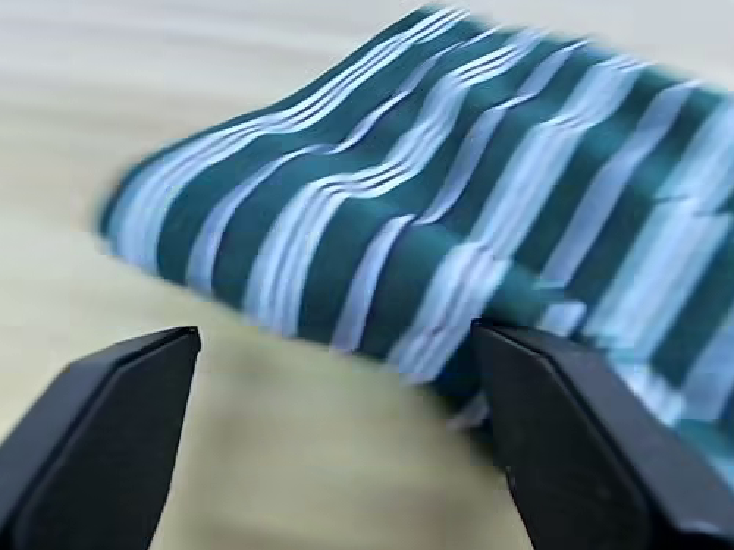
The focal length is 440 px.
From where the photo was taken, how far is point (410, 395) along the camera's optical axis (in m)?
0.110

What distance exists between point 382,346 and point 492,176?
6.2 centimetres

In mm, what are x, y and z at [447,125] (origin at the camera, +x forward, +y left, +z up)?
(140, -25, 47)

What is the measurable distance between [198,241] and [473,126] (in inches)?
3.46

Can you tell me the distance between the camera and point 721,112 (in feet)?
0.446

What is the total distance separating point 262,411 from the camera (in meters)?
0.109

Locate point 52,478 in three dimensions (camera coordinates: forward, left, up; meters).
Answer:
(0.052, 0.037, -0.024)

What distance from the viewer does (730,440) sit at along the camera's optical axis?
97mm

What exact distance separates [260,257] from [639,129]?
0.385 ft

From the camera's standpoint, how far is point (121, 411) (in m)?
0.067

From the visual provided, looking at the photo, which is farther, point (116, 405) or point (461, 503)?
point (461, 503)

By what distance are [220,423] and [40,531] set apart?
5.9cm

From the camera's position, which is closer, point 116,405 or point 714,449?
point 116,405

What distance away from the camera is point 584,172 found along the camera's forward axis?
0.126 metres

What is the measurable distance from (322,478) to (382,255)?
5.4 cm

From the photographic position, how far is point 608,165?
0.126 metres

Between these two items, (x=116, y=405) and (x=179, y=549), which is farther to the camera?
(x=179, y=549)

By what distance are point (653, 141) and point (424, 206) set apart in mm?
72

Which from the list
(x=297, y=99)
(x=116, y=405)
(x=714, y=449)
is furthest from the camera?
(x=297, y=99)

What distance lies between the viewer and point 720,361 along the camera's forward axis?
0.102 metres

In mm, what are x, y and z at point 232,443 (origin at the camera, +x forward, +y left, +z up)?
(105, 32, -40)

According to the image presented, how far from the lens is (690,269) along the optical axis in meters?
0.113

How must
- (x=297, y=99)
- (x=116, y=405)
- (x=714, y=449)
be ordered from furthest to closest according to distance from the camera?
(x=297, y=99)
(x=714, y=449)
(x=116, y=405)
